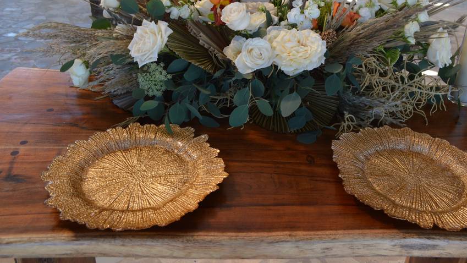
> How wide must the gripper open to fit around the white rose seen at (298, 50)? Roughly is fine.
0.1 m, roughly.
> What is the real-world size of the textured gold charger plate seen at (133, 177) at its longest? Roughly is fine.
It's about 0.4 m long.
> How far would I have to move to get from the white rose seen at (298, 50) to the textured gold charger plate seen at (133, 177) in a straight line? Roughly is fine.
Somewhere around 0.4 m.
> Give the depth of the textured gold charger plate seen at (133, 177) relative to the camera. Roughly is fine.
I'd estimate 1.3 m.
